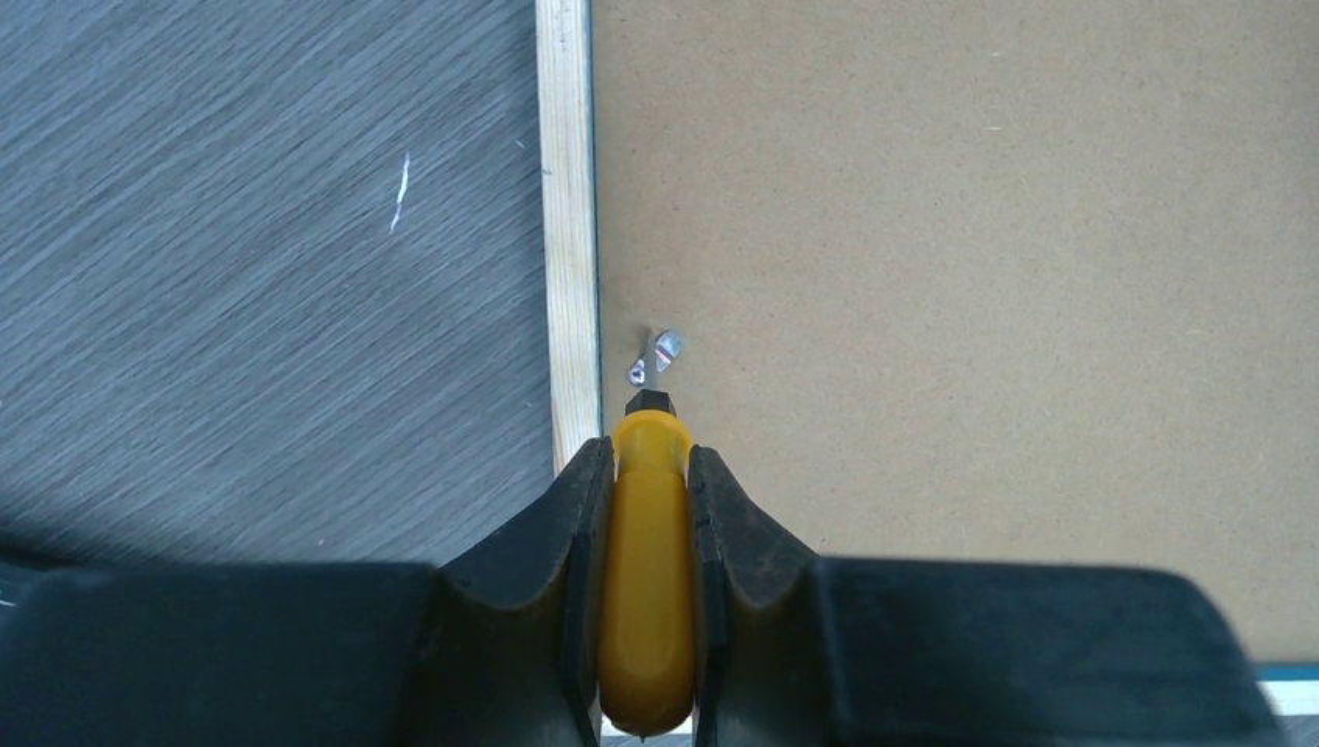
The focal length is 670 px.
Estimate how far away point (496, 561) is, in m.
0.077
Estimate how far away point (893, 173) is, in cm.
21.3
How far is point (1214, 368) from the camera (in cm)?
23.1
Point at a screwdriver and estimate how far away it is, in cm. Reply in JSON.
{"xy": [652, 571], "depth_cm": 7.9}
